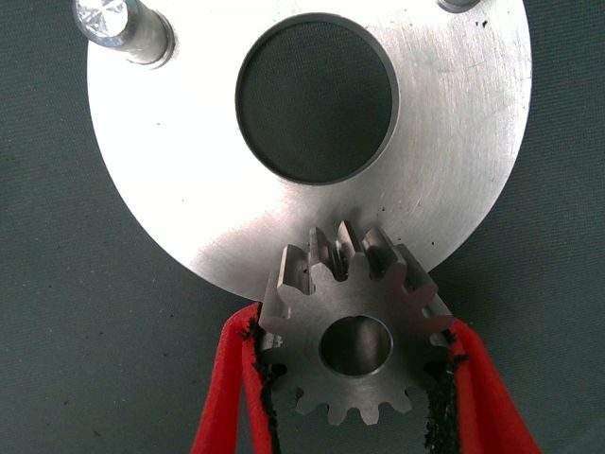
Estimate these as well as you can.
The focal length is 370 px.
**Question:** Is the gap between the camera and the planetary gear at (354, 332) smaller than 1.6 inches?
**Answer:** no

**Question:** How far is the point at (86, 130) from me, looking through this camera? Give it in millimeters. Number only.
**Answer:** 114

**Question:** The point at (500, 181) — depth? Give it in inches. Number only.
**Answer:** 4.8

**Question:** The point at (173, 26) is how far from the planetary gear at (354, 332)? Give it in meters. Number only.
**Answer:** 0.097

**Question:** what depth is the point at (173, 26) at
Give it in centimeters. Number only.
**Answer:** 10.4

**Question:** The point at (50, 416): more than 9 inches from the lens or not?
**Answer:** no

